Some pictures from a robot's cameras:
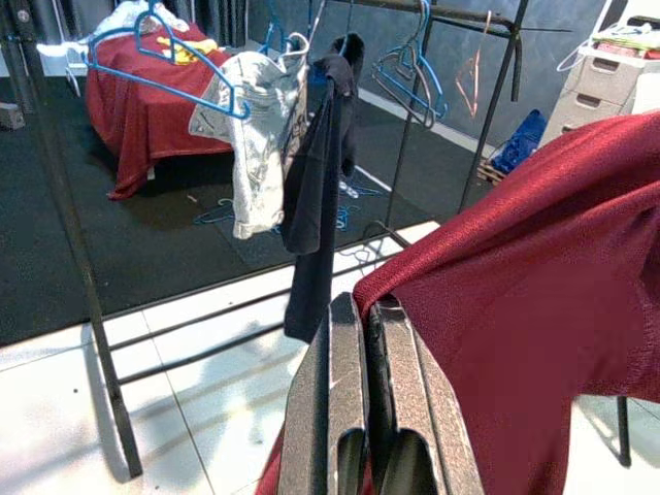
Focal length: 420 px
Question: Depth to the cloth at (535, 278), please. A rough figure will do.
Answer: around 13 cm

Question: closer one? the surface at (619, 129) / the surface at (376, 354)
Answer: the surface at (376, 354)

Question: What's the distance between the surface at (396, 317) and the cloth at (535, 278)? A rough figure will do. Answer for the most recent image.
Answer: around 6 cm

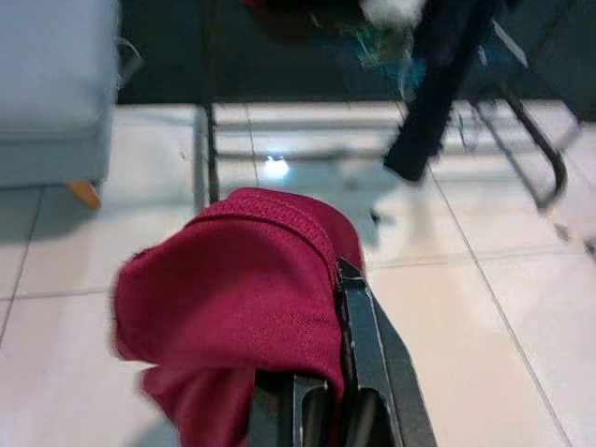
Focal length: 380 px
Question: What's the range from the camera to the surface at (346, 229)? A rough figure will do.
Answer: around 13 cm

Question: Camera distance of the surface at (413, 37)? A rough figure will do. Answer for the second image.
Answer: around 65 cm

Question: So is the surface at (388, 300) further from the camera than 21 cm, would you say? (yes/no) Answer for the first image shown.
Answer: no

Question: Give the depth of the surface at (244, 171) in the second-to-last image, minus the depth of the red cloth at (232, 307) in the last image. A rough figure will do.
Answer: 59 cm

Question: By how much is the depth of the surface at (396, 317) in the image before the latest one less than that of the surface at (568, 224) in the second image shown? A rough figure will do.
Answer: 103 cm

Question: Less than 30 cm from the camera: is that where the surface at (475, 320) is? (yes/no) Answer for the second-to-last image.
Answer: yes

